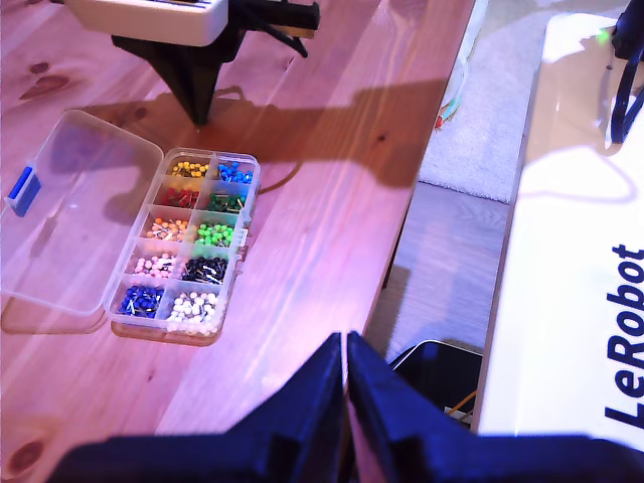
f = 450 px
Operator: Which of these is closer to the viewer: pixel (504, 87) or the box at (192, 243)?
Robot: box at (192, 243)
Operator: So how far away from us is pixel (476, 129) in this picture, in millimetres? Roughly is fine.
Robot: 1439
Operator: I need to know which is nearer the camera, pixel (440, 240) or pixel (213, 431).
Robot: pixel (213, 431)
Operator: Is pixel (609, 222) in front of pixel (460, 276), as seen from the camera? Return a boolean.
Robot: True
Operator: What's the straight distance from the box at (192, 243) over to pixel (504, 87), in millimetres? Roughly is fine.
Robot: 1528
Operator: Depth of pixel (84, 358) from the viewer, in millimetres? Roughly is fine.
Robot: 258
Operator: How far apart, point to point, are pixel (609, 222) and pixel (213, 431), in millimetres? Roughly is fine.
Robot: 262
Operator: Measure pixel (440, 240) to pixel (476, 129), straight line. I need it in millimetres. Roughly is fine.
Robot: 444
